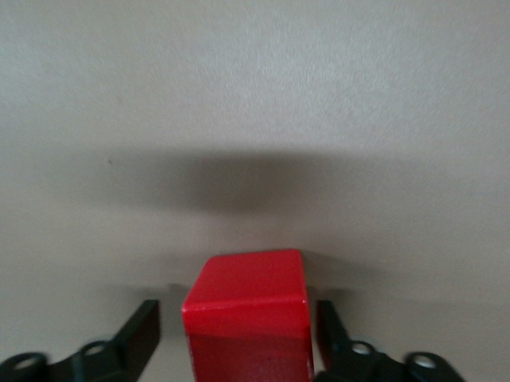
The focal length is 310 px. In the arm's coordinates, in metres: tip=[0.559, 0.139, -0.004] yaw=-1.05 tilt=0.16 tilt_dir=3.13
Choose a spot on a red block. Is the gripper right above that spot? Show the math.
Red block: pixel (247, 318)
Where the gripper would land: (238, 311)
Offset right in the picture ≈ 0.011 m
Offset up in the picture ≈ 0.025 m (measured parallel to the ground, though from here the point appears below the landing spot)
Picture right, in the arm's axes = (cos(yaw), sin(yaw)) = (cos(-1.05), sin(-1.05)) = (0.498, -0.867)
Picture up, in the arm's axes = (-sin(yaw), cos(yaw)) = (0.867, 0.498)
Move = offset right × picture right + offset up × picture up = 0.011 × (0.498, -0.867) + 0.025 × (0.867, 0.498) = (0.027, 0.003) m
New position = tip + move = (0.559, 0.139) + (0.027, 0.003) = (0.586, 0.142) m
Length of the move = √(0.027² + 0.003²) = 0.027 m
Lined up (within 0.02 m)? 0.027 ≥ 0.02, so no
